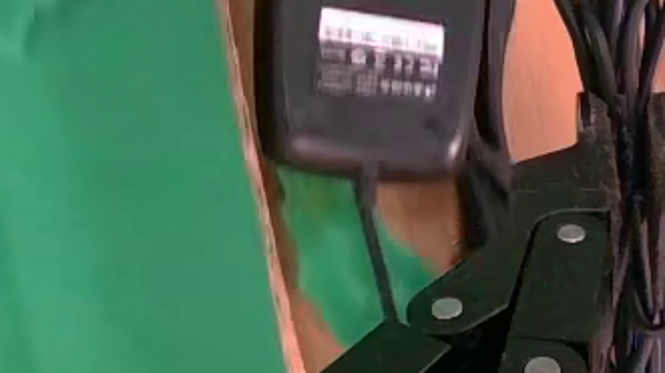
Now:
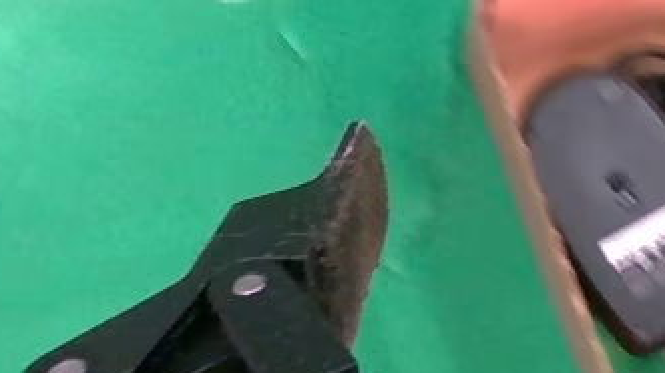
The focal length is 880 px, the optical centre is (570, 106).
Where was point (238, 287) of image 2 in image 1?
on the gripper
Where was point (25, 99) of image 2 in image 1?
out of view
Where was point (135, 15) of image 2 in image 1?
out of view
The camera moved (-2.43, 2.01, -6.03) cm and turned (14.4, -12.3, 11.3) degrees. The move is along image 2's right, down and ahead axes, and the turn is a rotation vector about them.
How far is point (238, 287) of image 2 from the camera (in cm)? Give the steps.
Same point in image 1: it moves with the camera, so can't triangulate
Depth by eye ≈ 10.3 cm
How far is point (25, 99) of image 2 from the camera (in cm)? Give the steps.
Same point in image 1: out of view, so can't triangulate
Depth by eye ≈ 31.8 cm
